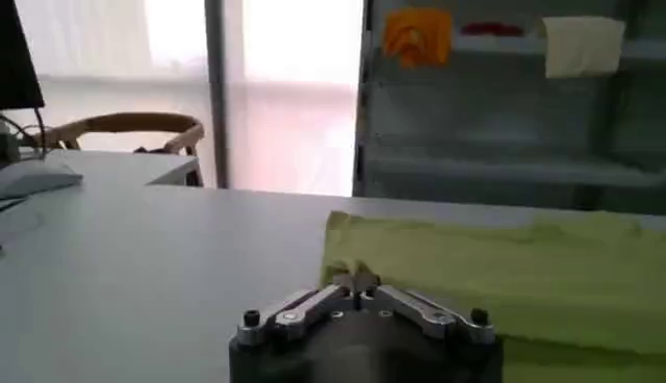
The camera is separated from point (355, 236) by 0.413 m.
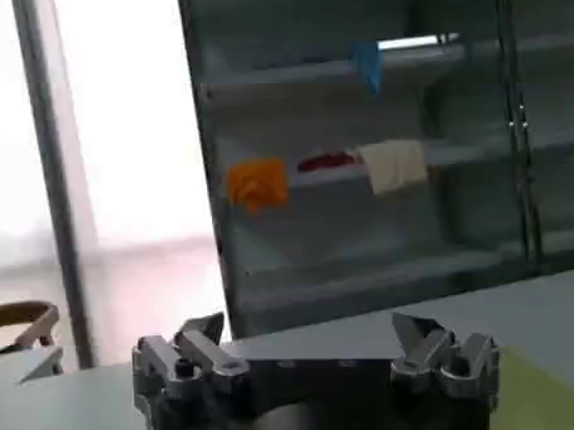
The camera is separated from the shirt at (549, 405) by 0.379 m.
